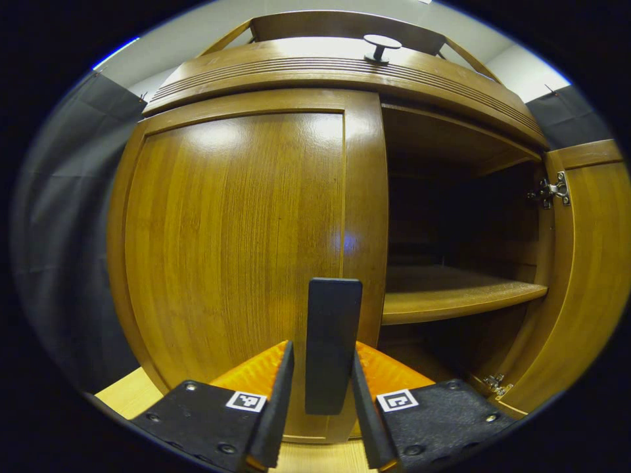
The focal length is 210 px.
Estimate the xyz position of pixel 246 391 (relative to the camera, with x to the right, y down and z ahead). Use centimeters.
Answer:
(-3.2, 8.0, 6.7)

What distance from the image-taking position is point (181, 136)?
0.150m

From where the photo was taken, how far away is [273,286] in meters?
0.150

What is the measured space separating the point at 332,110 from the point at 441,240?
47.2 cm

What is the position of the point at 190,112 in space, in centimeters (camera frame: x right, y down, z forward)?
(-12.6, -14.1, 14.8)

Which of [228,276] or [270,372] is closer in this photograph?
[270,372]

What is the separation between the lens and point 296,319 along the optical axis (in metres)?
0.150

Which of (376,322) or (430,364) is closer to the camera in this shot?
(376,322)

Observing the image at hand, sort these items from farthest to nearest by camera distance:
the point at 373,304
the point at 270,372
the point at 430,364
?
the point at 430,364 > the point at 373,304 > the point at 270,372

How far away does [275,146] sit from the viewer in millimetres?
151

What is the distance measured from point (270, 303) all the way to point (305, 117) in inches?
6.78

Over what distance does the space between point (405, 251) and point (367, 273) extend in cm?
38.3

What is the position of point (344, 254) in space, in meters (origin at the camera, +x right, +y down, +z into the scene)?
(0.021, 0.015, 0.148)

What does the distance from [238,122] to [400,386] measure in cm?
23.5

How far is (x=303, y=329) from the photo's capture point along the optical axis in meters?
0.150

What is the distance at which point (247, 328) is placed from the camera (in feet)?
0.491

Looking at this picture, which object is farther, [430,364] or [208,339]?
[430,364]

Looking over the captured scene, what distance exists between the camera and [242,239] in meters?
0.150

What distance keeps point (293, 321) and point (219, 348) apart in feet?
0.260

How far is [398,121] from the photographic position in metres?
0.182

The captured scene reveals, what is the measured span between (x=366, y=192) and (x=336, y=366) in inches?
5.43

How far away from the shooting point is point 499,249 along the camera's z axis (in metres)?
0.270

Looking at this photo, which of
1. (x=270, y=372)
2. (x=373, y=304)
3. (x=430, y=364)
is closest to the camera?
(x=270, y=372)
